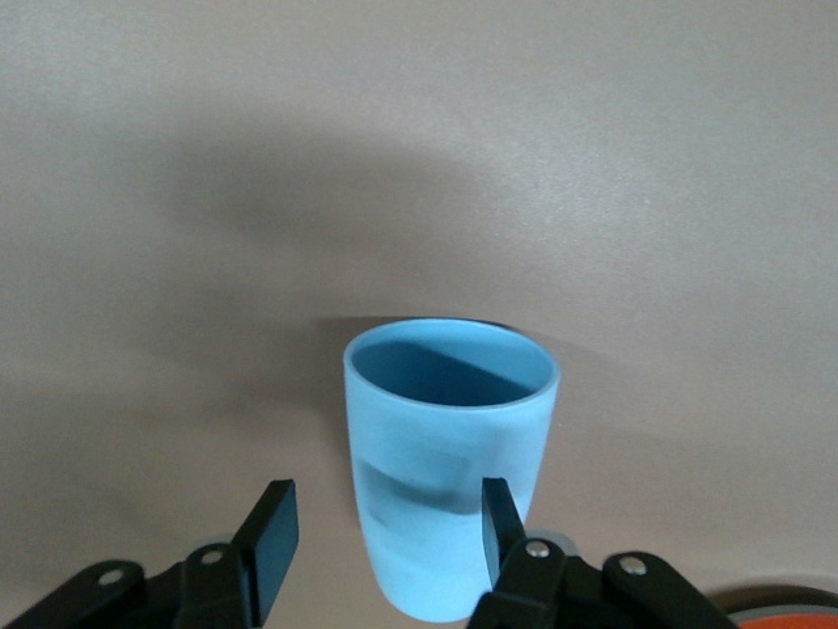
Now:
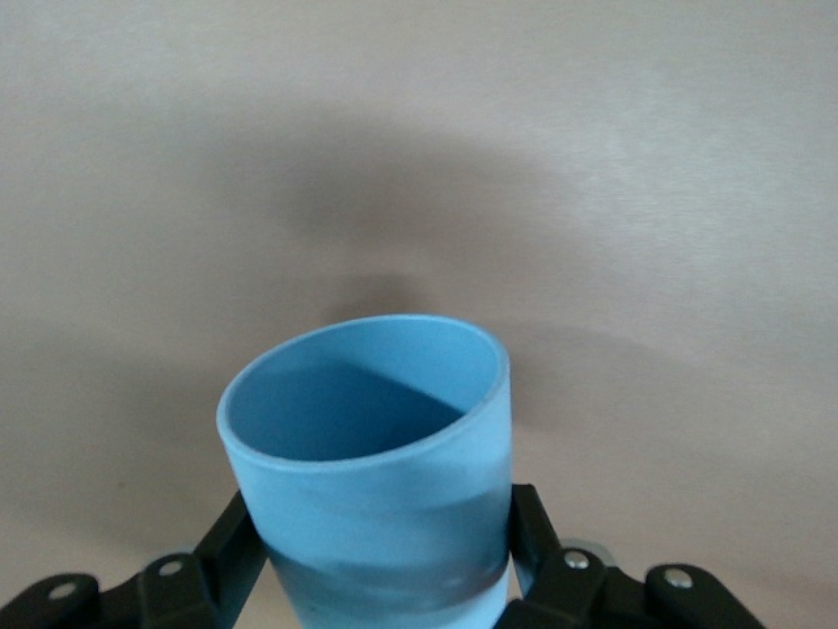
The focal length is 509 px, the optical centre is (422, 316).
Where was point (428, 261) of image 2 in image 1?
[219, 285]
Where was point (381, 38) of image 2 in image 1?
[145, 66]
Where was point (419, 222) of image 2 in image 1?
[205, 246]
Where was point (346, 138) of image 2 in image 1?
[121, 165]
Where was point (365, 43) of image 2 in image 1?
[130, 71]
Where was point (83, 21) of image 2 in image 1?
out of view
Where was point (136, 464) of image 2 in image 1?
out of view
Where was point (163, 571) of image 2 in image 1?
on the gripper
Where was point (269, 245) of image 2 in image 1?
[54, 275]
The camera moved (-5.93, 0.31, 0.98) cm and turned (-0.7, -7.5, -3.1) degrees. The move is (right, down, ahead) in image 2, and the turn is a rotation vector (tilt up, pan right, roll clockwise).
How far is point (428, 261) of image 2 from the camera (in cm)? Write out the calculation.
In image 1: (219, 285)
Lens distortion: small
Without the rotation = (219, 285) rotated by (0.7, 7.5, 3.1) degrees = (295, 271)
Parallax in x = 295 - 428 = -133 px
Pixels from centre = 295 - 422 = -127 px
Depth = (focal length × move right - pixels from centre × move ahead) / parallax = (509 × (-5.93) - (-127) × 0.98) / (-133) = (-3018.37 - (-124.46)) / (-133) = -2893.91 / (-133) = 21.8 cm
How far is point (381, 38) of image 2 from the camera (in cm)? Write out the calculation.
In image 1: (145, 66)
Lens distortion: small
Without the rotation = (145, 66) rotated by (0.7, 7.5, 3.1) degrees = (238, 61)
Parallax in x = 238 - 381 = -143 px
Pixels from centre = 238 - 422 = -184 px
Depth = (focal length × move right - pixels from centre × move ahead) / parallax = (509 × (-5.93) - (-184) × 0.98) / (-143) = (-3018.37 - (-180.32)) / (-143) = -2838.05 / (-143) = 19.8 cm
